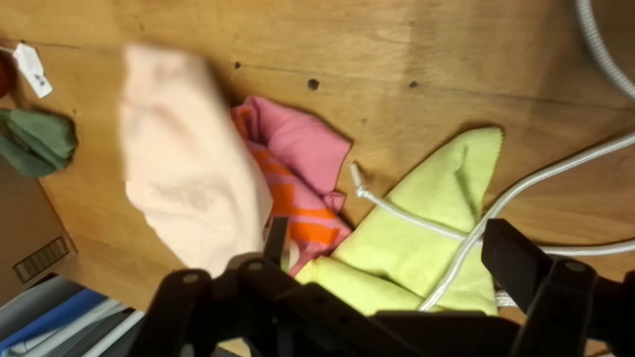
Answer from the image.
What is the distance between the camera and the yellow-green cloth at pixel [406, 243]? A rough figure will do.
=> ~302 millimetres.
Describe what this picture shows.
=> A black gripper is over a wooden surface scattered with crumpled cloths and cords, with part of a cardboard box at the left edge.
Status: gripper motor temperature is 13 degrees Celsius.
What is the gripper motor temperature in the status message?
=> The gripper motor temperature is 13 degrees Celsius.
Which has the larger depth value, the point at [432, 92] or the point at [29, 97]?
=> The point at [29, 97].
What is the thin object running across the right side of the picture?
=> A white cord
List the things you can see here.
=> There are several colored cloths, white and grey cords, a cardboard box, a white tag, a wooden surface and black gripper parts.
